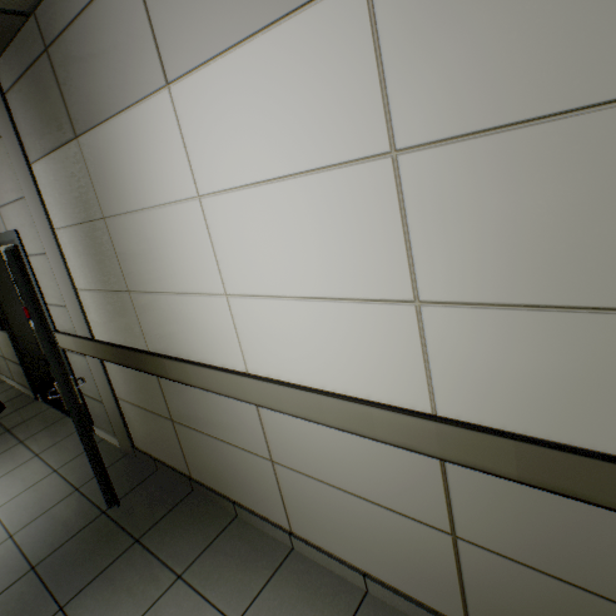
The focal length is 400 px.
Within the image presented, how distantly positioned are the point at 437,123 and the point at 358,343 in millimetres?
843

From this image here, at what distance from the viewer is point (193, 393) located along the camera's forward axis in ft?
8.54

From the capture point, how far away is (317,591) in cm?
226

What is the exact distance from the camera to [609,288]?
1051mm

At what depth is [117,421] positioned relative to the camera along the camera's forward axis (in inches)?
143

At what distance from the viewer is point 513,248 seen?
44.8 inches

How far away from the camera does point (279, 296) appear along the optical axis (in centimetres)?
177

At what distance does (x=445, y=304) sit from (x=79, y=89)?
88.0 inches

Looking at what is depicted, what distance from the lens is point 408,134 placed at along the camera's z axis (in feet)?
3.84

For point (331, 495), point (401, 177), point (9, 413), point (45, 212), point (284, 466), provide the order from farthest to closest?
point (9, 413) → point (45, 212) → point (284, 466) → point (331, 495) → point (401, 177)

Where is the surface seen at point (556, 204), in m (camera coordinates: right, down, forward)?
(0.63, -0.27, 1.04)

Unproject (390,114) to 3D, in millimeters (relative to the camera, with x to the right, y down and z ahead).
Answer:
(246, -587, 1178)

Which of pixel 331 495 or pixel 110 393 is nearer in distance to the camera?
pixel 331 495

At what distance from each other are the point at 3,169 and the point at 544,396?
160 inches

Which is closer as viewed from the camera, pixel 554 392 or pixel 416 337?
pixel 554 392

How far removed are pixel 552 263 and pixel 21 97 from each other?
3.24 m

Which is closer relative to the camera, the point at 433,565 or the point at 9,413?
the point at 433,565

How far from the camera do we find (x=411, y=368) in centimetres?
151

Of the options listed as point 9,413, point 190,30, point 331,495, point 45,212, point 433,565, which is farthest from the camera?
point 9,413

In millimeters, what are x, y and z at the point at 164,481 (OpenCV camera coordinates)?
(-1162, 1378, 3293)

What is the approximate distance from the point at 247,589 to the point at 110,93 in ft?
9.07

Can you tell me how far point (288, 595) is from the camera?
2268 mm

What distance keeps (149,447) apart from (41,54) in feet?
9.73
